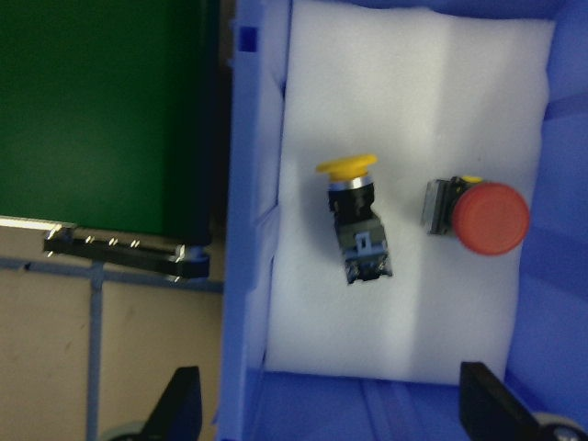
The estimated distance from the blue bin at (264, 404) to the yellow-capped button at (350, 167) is one hundred sixty-three millimetres.
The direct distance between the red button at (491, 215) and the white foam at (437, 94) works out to one hundred eight millimetres.
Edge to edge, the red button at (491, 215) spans thirty-seven millimetres.
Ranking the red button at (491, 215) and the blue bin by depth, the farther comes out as the blue bin.
